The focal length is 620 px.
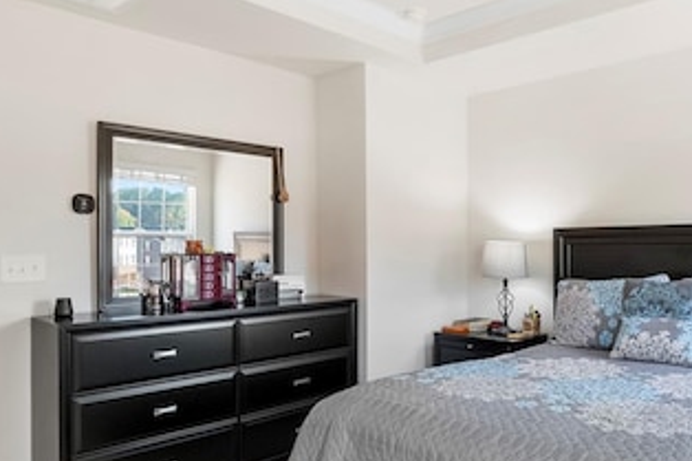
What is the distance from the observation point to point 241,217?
3.91 metres

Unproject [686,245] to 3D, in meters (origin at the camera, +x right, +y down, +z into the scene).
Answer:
(1.87, 0.08, 3.16)

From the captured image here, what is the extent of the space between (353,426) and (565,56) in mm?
2604

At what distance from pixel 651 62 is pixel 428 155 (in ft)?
5.01

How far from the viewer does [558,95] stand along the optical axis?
3.95 m

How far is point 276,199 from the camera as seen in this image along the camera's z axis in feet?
13.3

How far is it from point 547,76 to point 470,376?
2.40m

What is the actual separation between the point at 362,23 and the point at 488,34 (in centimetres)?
69

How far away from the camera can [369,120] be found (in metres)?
3.92

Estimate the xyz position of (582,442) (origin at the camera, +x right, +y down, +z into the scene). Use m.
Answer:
(0.64, 0.57, 1.58)

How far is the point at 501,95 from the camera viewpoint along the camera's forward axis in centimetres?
432

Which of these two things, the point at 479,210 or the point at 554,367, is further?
the point at 479,210

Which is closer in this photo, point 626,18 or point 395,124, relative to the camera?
point 626,18

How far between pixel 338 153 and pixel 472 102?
44.7 inches

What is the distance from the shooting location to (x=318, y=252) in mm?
4251

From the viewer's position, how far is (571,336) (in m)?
3.14

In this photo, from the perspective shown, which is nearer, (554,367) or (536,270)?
(554,367)

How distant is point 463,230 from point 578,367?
202 centimetres

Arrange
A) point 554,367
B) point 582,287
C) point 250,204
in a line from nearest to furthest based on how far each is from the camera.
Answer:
point 554,367
point 582,287
point 250,204

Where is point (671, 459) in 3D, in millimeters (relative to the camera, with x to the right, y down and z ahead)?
(799, 564, 1402)

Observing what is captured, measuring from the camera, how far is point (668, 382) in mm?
2203

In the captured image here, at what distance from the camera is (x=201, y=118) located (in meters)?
3.81

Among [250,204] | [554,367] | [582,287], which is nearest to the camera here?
[554,367]
